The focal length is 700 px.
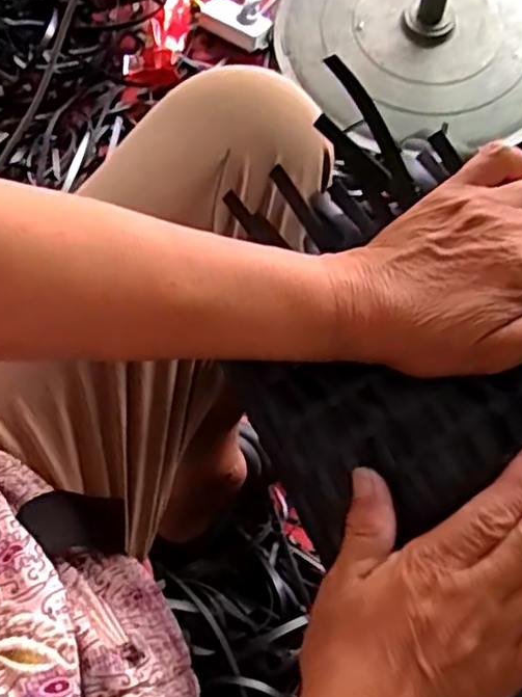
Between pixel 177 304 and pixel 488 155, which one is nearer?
pixel 177 304

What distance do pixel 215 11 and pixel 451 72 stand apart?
14.54 inches

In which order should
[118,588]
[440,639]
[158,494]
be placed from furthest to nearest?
[158,494]
[118,588]
[440,639]

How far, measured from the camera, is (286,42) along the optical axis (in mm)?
1067

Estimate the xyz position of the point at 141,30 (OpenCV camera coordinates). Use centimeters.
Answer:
(-18.0, -47.8, 105.7)

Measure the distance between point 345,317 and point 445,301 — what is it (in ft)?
0.15

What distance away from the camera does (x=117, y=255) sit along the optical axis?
310 mm

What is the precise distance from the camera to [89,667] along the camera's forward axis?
0.29m

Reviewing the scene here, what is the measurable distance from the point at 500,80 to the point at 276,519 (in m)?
0.70

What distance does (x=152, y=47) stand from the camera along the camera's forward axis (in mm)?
1007

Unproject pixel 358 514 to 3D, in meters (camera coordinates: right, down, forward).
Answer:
(0.047, 0.080, 0.336)

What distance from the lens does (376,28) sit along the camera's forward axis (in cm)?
104.4

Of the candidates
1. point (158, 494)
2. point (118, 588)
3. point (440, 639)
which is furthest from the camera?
point (158, 494)

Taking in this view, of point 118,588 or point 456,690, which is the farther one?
point 118,588

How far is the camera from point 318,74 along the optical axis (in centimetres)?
105.8

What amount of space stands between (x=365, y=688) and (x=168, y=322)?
183mm

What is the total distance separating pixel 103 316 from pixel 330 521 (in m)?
0.17

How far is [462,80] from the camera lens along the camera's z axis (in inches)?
40.21

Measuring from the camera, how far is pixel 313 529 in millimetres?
385

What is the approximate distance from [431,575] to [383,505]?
0.04 meters

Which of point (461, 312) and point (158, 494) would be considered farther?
point (158, 494)

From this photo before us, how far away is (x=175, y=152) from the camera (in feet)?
1.45

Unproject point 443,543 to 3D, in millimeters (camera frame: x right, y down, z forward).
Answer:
(83, 88, 319)
